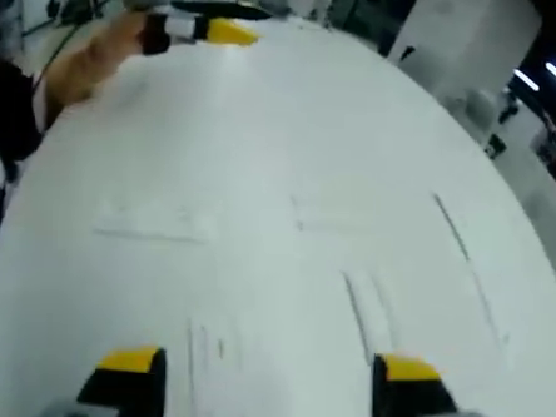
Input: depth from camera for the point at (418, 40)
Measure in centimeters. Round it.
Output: 225
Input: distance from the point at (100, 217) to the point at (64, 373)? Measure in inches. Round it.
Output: 5
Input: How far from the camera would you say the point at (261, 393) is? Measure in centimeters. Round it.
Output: 15
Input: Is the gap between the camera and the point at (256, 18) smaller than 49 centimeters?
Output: Yes
